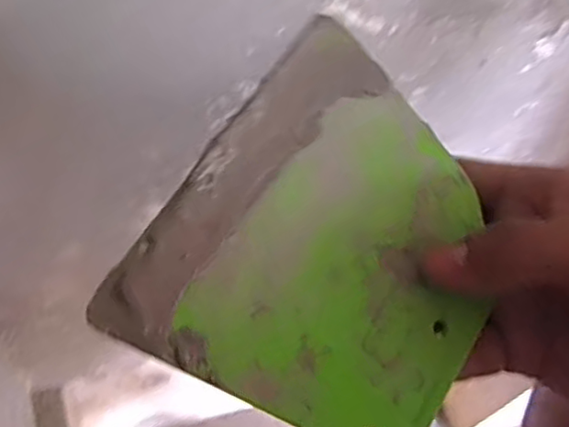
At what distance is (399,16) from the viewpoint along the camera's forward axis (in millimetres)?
429

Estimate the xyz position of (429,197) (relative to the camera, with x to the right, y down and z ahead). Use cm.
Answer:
(4.9, -0.5, 22.3)

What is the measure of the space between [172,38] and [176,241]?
227 millimetres

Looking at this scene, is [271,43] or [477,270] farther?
[271,43]

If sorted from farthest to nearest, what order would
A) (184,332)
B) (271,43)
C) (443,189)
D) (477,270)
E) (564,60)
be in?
(564,60) → (271,43) → (443,189) → (477,270) → (184,332)

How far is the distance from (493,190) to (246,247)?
0.336 feet

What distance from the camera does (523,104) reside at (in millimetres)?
570

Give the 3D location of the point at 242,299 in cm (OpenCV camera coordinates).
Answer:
(-1.3, 2.6, 19.2)

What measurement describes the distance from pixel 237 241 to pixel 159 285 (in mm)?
27

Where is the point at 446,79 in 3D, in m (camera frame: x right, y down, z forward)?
(0.122, -0.102, 0.501)

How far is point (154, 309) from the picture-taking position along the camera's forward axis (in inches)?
7.17

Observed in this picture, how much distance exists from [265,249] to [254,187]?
0.020 meters

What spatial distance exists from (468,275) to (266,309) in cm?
6.4

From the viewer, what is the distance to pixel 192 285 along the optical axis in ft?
0.615

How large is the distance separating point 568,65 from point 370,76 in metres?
0.383

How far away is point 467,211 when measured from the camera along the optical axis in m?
0.229

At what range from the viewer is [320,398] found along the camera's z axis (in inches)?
7.66

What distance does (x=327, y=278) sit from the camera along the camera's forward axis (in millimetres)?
204

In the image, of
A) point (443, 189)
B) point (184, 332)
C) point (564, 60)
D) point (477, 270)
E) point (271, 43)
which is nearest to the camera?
point (184, 332)

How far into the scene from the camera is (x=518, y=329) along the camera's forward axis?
0.779 feet

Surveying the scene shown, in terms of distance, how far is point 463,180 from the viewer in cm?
23.0

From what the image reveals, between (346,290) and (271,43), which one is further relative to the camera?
(271,43)

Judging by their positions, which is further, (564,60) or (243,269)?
(564,60)
